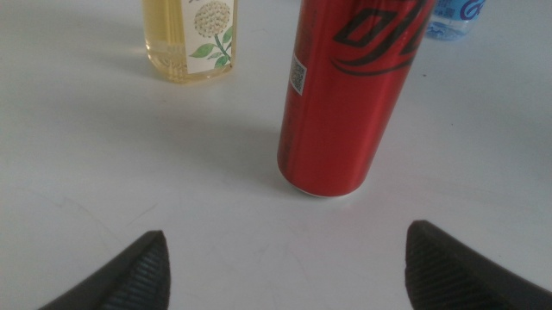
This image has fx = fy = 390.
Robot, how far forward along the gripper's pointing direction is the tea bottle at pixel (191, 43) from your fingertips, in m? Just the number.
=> 0.199
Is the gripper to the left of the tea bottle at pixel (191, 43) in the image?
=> No
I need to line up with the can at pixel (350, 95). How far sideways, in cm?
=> right: 3.1
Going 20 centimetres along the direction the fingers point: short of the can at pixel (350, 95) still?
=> No
